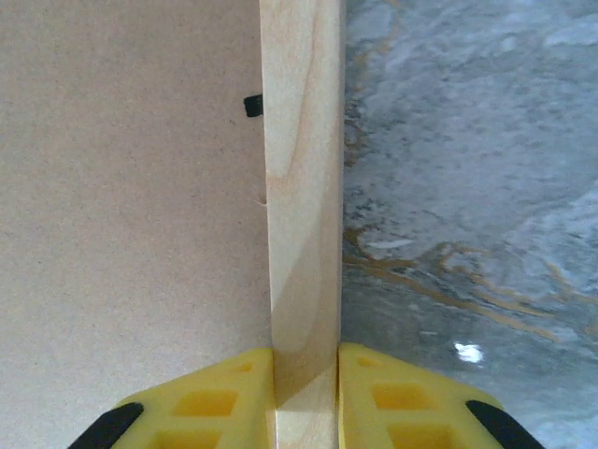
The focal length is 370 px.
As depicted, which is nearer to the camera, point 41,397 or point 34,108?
point 34,108

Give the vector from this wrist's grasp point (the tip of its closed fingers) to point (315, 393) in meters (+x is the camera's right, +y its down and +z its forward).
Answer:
(0.003, 0.004, -0.007)

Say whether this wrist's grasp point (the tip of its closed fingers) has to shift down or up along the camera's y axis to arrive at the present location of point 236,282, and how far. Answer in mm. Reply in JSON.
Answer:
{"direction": "up", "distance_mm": 20}

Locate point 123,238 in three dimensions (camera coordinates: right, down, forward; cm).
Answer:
(-4.9, 0.4, 10.0)

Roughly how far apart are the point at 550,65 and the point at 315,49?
49 mm

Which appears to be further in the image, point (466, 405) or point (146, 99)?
point (146, 99)

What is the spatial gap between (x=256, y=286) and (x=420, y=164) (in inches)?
2.04

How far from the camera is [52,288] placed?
10.8cm

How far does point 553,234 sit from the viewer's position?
8.2cm

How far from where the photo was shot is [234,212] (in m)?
0.094

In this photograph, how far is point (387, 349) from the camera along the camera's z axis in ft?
0.322

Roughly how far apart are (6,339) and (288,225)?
10.6 cm

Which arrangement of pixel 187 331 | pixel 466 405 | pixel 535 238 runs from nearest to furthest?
pixel 466 405 < pixel 535 238 < pixel 187 331

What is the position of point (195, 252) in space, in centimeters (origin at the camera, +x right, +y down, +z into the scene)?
(-2.8, 0.7, 9.8)

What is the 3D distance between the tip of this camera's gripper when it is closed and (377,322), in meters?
0.022

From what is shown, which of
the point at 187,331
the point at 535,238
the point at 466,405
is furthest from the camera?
the point at 187,331

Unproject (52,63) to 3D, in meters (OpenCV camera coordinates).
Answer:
(-0.063, -0.041, 0.092)

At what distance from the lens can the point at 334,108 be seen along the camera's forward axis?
72mm

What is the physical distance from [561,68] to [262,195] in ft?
0.229

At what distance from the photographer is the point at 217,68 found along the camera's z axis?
86 millimetres

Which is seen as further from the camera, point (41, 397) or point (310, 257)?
point (41, 397)

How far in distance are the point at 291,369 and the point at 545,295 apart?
0.207ft

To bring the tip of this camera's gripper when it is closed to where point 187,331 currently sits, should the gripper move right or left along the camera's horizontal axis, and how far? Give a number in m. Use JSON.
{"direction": "left", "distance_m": 0.033}

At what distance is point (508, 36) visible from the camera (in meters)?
0.074

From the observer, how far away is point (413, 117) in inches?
3.22

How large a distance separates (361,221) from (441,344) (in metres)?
0.039

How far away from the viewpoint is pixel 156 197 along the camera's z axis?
0.314 feet
